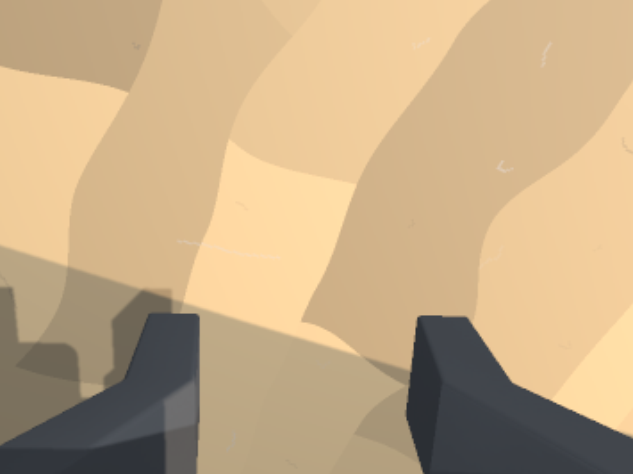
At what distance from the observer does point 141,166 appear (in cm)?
26.3

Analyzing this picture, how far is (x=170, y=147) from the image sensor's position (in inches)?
10.29

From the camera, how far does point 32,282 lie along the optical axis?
27.6 centimetres

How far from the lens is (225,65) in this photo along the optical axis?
0.25 metres

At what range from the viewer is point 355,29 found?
0.827 ft

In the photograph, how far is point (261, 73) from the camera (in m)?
0.26

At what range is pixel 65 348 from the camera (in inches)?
11.32

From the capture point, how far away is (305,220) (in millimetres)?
276

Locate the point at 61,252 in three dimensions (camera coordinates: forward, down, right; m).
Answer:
(0.272, 0.005, -0.080)

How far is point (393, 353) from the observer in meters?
0.30
